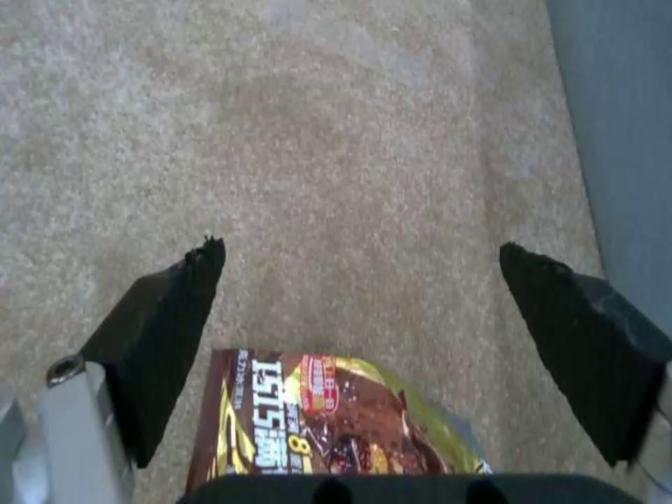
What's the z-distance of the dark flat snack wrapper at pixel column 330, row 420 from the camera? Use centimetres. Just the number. 18.5
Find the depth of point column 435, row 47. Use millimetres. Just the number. 397
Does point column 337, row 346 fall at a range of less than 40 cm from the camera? Yes.
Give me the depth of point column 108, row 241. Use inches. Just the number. 8.3
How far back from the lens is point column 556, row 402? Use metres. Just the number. 0.250
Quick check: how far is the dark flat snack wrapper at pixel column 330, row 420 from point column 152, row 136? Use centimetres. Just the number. 19.7
